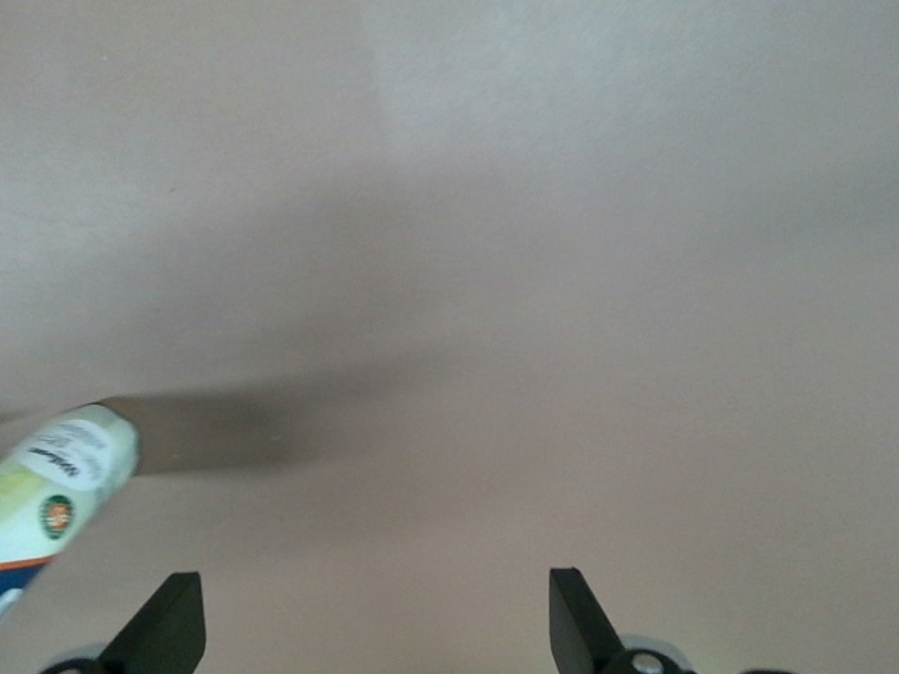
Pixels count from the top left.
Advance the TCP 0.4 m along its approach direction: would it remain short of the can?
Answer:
no
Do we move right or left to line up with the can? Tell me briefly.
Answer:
That's left.
